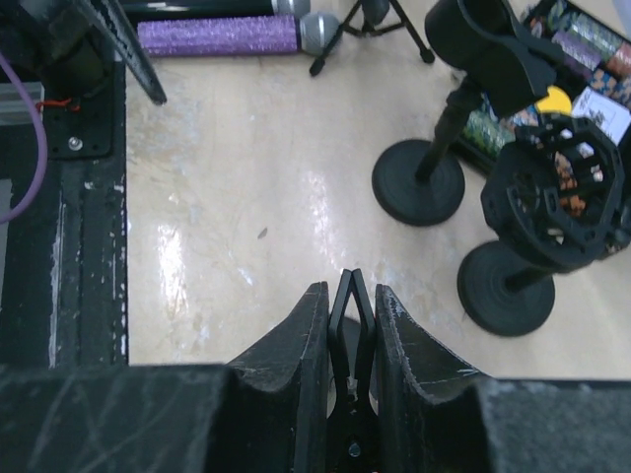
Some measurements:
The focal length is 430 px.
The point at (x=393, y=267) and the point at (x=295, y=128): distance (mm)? Roughly 205mm
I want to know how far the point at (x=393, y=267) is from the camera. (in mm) Roughly 468mm
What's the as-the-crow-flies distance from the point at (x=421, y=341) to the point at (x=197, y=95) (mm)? Roughly 507mm
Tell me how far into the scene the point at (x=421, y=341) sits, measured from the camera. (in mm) Roughly 92mm
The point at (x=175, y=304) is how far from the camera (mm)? Roughly 450mm
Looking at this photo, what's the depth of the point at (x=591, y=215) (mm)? Roughly 269mm
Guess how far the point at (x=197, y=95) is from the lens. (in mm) Roughly 531mm
